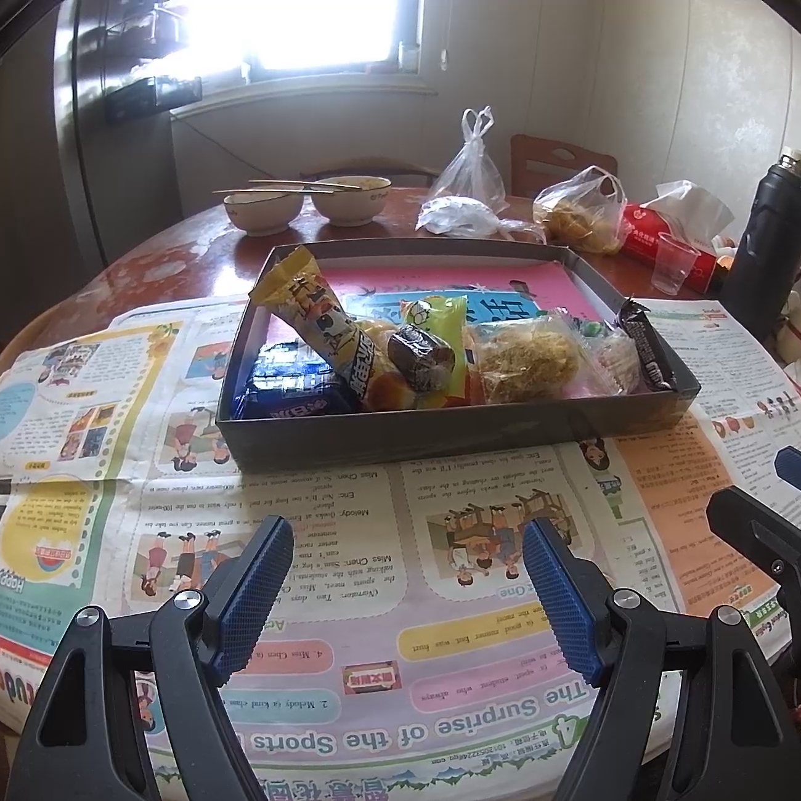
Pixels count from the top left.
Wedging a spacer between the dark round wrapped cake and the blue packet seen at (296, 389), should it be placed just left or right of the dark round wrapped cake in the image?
Left.

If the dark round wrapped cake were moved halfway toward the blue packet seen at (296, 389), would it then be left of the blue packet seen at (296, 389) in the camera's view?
No.

